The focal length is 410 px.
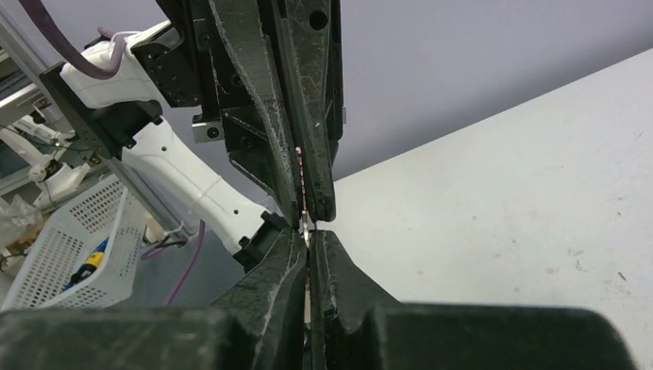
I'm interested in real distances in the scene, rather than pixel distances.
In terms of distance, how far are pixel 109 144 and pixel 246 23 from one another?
396 mm

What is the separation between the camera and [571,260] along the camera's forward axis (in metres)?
0.506

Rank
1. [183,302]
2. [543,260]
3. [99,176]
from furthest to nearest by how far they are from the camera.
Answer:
[99,176] > [183,302] > [543,260]

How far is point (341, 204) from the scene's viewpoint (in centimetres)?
76.3

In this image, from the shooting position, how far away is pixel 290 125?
156mm

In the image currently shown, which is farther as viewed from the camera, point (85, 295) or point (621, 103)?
point (85, 295)

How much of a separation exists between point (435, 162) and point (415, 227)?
0.159 meters

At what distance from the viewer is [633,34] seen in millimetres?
770

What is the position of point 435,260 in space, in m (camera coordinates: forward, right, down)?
(0.584, 0.154, 0.107)

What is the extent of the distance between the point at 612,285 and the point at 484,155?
0.988ft

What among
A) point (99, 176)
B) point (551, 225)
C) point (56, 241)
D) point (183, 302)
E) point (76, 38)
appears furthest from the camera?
point (99, 176)

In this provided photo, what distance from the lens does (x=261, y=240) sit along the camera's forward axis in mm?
532

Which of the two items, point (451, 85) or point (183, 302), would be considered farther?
point (451, 85)

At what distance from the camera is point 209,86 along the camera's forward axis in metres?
0.202

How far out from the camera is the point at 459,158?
2.395 ft

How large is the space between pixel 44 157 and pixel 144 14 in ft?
3.102

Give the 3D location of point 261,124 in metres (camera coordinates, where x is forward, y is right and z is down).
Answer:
(0.181, -0.029, -0.027)

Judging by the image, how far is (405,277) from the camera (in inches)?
22.92

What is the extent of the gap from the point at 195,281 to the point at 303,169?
2.217ft

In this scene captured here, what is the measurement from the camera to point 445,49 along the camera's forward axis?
2.438ft

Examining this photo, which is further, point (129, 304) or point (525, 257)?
point (129, 304)

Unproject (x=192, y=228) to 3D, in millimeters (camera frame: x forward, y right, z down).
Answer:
(868, -288, 94)

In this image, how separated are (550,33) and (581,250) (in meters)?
0.439
